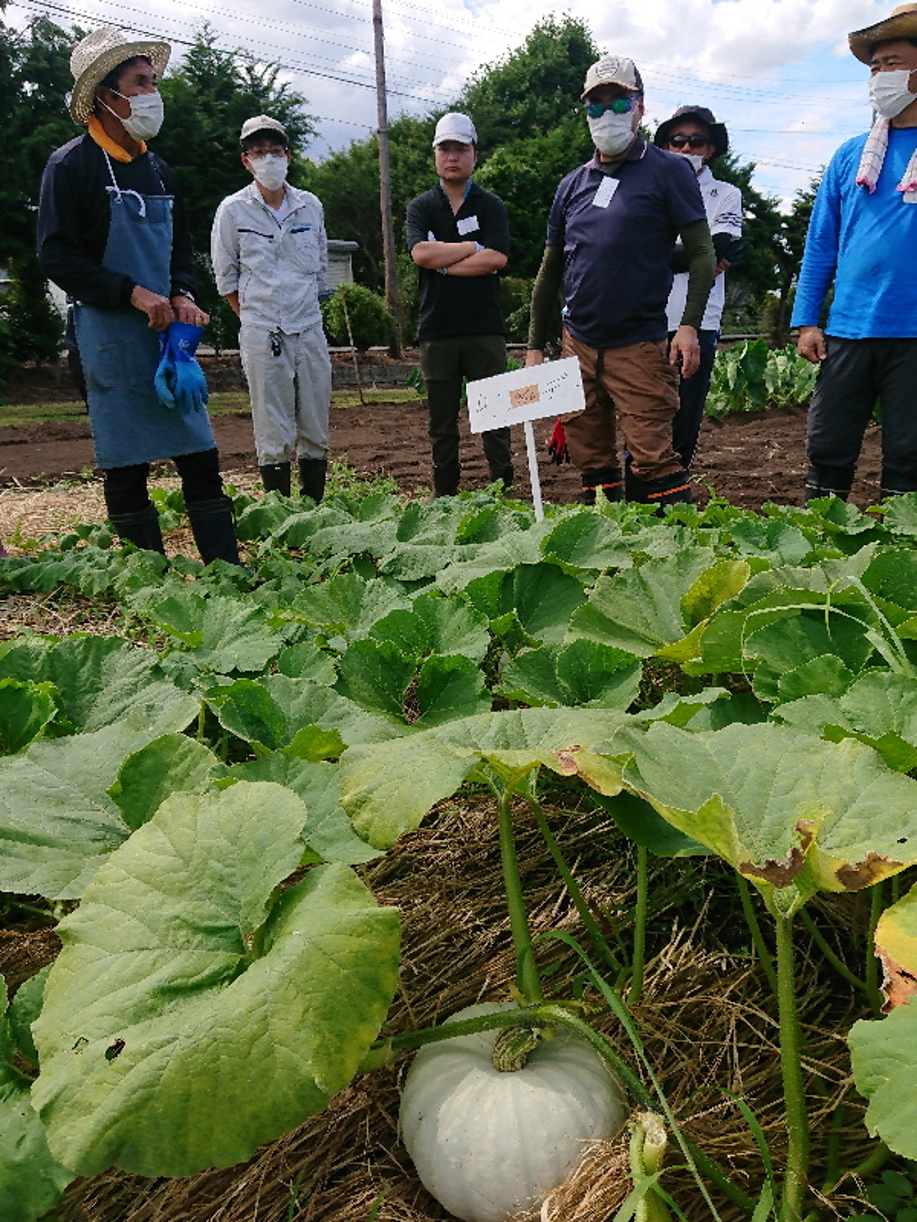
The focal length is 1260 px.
What's the distance from my viewpoint to the blue rubber glove?
A) 2.91 m B) 1.98 m C) 4.26 m

C) 4.26 m

Relative to the spot at (104,817), how far back does the man in navy t-shirt at (624,290) sit?
A) 1.10 m B) 2.37 m

B) 2.37 m

what's the gap in depth from the spot at (92,1037) to the straw sun hat at (103,63)
A) 3.04 m B) 2.15 m

B) 2.15 m

I want to know how far the spot at (506,585) is from the camera.
A) 2.83 m B) 13.16 m C) 7.88 m D) 4.72 m

A) 2.83 m

the depth at the spot at (121,268)?
A) 4.27 m B) 14.87 m C) 7.96 m D) 27.75 m

A) 4.27 m

how far away is the man in navy t-shirt at (624,290) from the blue rubber glove at (181,368)
A) 3.41 m B) 1.64 m

B) 1.64 m

